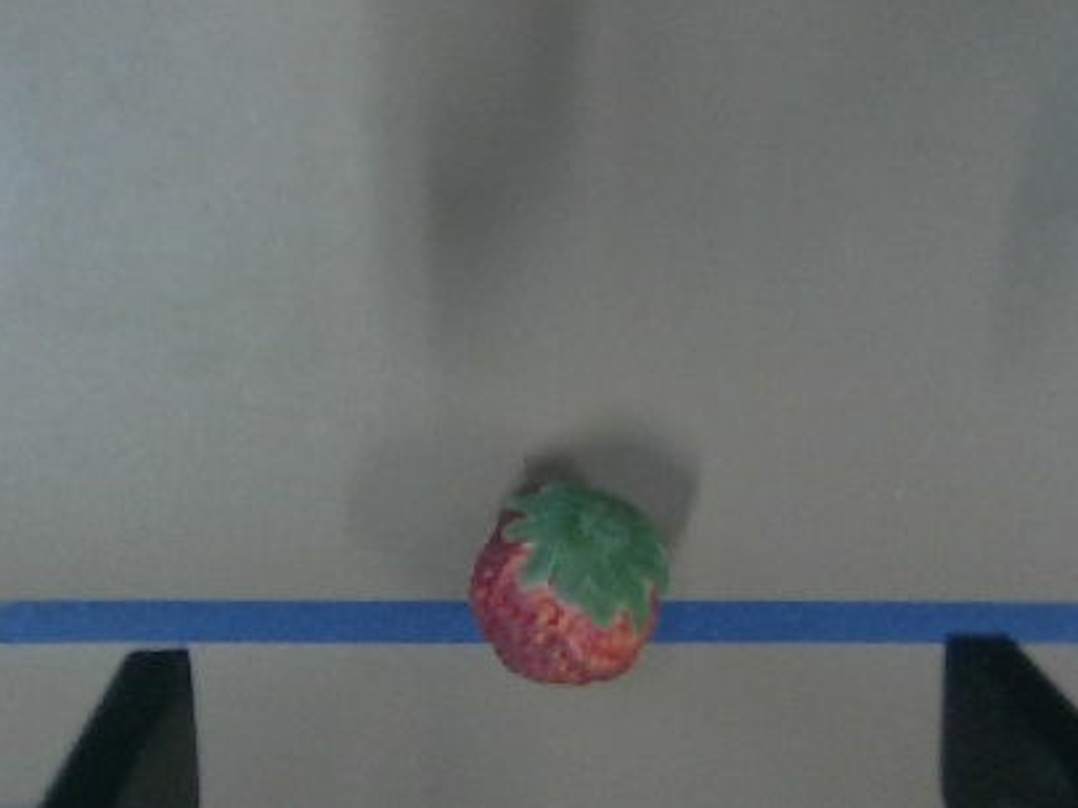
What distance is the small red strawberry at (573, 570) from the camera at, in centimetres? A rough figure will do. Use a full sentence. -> The small red strawberry at (573, 570) has a depth from the camera of 20 centimetres.
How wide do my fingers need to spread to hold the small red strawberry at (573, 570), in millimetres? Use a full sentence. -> The real-world width of the small red strawberry at (573, 570) is close to 31 millimetres.
